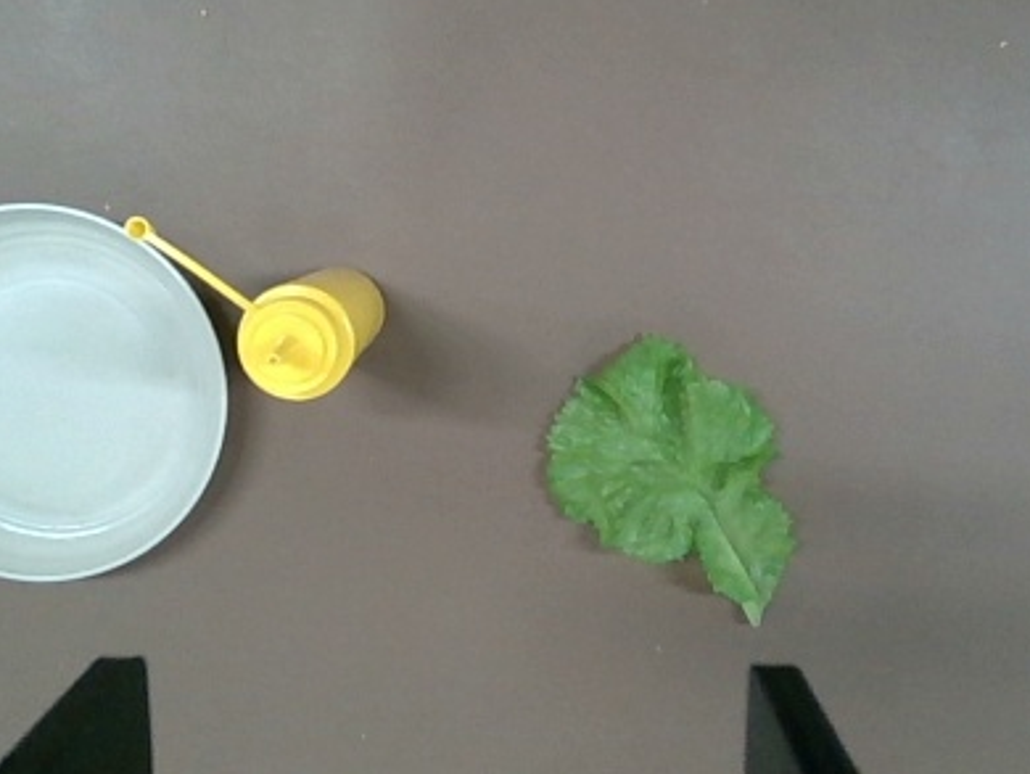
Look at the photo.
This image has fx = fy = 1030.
the leaf near <661, 450> width, estimated:
0.142 m
